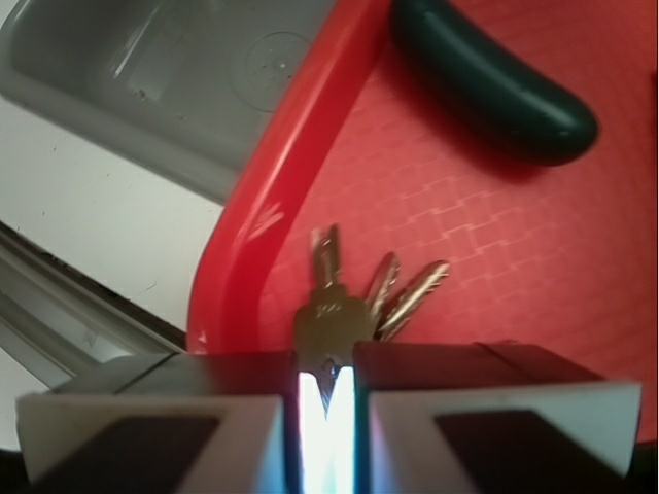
Operator: how far away is the silver keys near 356,300 from the camera in this shot
No need to be exact.
Robot: About 10 cm.
Operator: Find the distance between the silver keys near 356,300 and point 21,329. No need to be exact.
Robot: About 12 cm, straight-line.
Operator: In the actual world, point 455,66 is how far from point 319,163? No need to be exact.
Robot: ~5 cm
